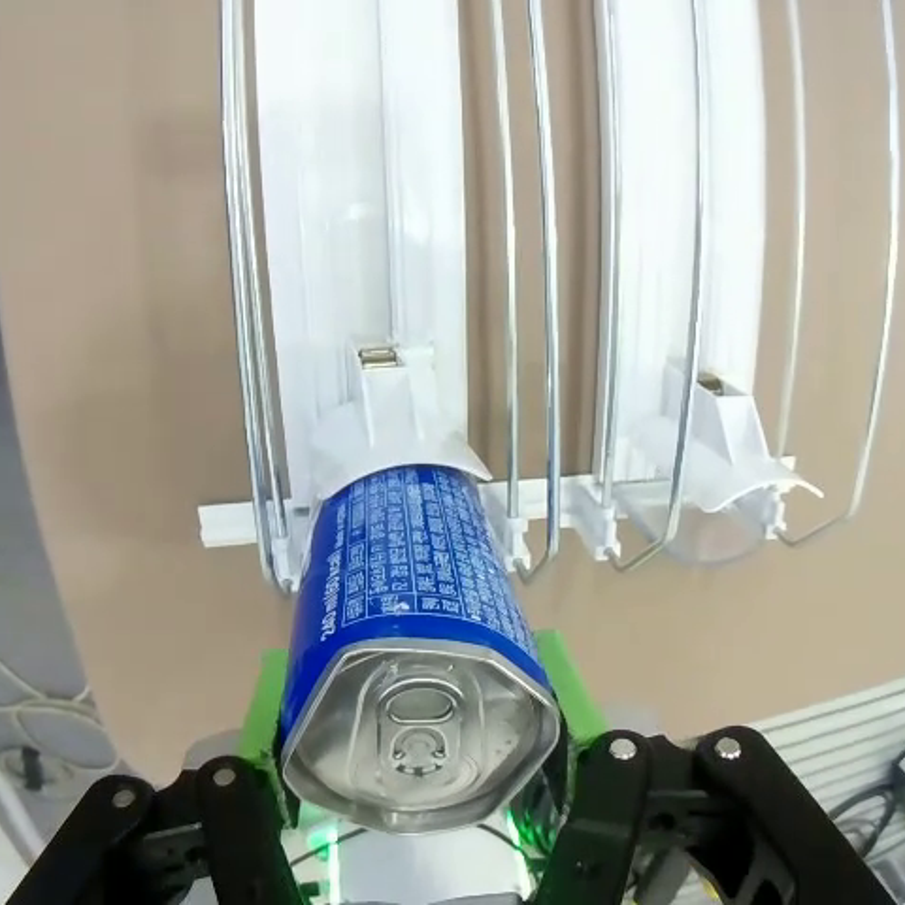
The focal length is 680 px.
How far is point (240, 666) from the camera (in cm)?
27.9
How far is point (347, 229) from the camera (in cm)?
20.9
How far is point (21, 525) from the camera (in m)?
1.190
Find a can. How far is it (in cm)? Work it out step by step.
Pixel: (417, 706)
Edge pixels: (291, 649), (534, 649)
Size in pixels = 534 − 291 = 243 px
Real size ≈ 4.5 cm
Distance = focal length × real size ÷ size in pixels = 680 × 4.5 ÷ 243 = 12.6 cm
